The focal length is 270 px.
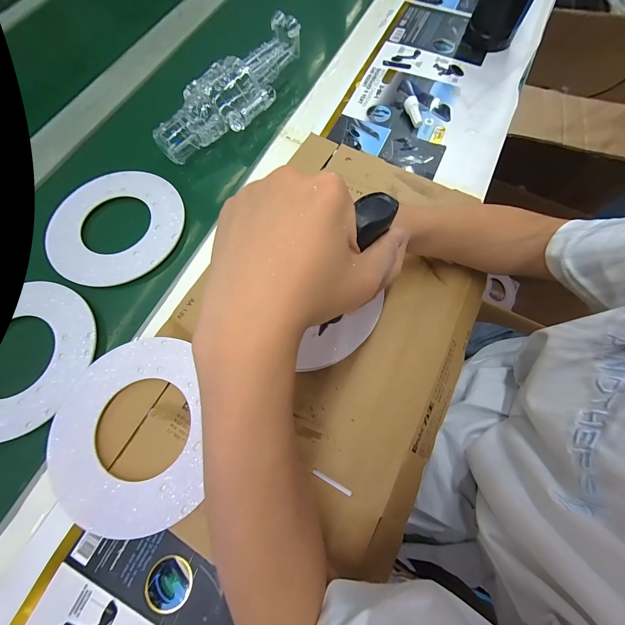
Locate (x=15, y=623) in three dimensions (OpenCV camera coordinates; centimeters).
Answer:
(-27.0, 28.3, 24.2)

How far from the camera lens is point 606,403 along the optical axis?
215 mm

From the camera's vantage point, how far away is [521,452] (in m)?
0.265

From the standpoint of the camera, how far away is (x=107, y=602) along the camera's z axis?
248mm

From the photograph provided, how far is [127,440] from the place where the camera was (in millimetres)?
289

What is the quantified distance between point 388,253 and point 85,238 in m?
0.428

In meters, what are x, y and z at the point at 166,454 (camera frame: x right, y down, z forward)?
(-0.155, 0.151, 0.283)

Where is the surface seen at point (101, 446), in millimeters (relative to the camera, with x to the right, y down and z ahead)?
(-226, 144, 284)

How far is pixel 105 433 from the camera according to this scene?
0.289 meters

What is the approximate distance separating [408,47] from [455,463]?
2.311 feet

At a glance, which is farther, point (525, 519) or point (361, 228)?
point (525, 519)

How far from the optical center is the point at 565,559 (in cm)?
17.4

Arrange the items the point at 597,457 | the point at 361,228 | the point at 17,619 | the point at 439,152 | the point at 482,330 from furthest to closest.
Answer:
the point at 482,330
the point at 439,152
the point at 17,619
the point at 597,457
the point at 361,228

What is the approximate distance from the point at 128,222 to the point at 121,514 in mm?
363

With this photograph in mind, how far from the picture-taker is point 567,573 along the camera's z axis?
0.168 metres

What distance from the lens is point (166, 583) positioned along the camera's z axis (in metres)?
0.252

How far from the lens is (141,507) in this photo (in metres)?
0.263

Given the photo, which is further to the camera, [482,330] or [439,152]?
[482,330]

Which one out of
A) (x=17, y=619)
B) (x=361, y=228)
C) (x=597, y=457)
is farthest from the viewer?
(x=17, y=619)

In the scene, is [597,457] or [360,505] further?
[360,505]

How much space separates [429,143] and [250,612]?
57.2cm

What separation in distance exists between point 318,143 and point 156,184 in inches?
10.26
